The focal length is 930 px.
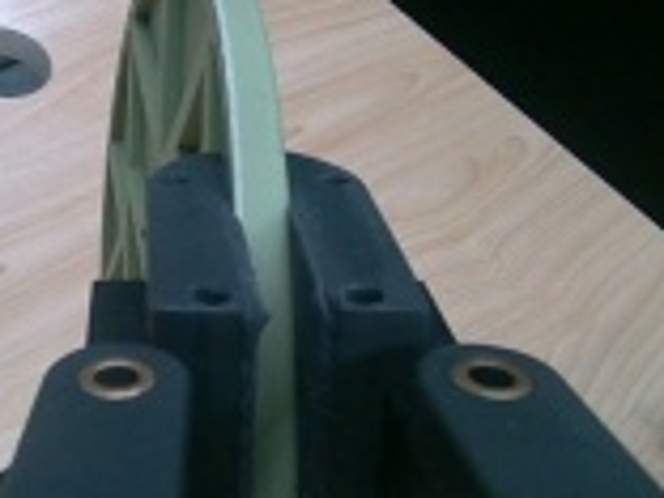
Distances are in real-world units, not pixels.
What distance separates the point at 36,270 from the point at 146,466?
29.6 centimetres

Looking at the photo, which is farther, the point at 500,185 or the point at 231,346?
the point at 500,185

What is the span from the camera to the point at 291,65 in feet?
1.590

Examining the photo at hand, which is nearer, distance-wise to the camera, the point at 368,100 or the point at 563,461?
the point at 563,461

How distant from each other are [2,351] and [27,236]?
2.12 inches

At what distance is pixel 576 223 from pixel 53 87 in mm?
266

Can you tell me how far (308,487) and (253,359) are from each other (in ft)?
0.047

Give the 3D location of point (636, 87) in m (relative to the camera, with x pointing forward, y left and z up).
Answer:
(1.002, -0.301, 0.167)

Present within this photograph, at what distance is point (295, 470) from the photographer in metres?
0.088

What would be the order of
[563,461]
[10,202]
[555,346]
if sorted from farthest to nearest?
[555,346]
[10,202]
[563,461]

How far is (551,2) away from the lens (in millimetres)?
1050

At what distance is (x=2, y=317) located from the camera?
1.059ft

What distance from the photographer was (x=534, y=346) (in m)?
0.422

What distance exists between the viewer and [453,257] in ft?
1.435

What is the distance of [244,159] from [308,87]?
1.272ft

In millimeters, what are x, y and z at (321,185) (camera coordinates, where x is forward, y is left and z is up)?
(104, 2, 7)

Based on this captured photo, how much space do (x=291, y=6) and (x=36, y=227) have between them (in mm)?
230

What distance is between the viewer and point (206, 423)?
79 millimetres

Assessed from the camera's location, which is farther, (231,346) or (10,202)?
(10,202)

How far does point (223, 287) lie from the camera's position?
0.081 meters

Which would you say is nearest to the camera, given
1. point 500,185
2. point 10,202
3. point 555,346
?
point 10,202

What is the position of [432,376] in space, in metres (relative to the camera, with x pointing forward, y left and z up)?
(0.077, -0.007, -0.010)

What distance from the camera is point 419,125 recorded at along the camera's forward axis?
49.2cm
